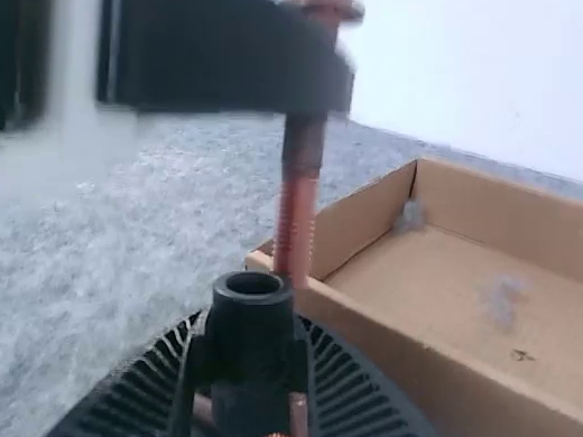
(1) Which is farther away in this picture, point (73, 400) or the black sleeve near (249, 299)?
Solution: point (73, 400)
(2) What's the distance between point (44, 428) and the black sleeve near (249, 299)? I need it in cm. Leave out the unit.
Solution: 11.2
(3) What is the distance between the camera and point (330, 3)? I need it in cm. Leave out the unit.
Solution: 10.0
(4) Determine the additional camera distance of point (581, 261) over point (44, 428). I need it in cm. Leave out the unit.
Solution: 9.1
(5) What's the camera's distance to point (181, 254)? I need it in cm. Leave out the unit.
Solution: 26.3
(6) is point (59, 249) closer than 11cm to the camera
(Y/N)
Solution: N
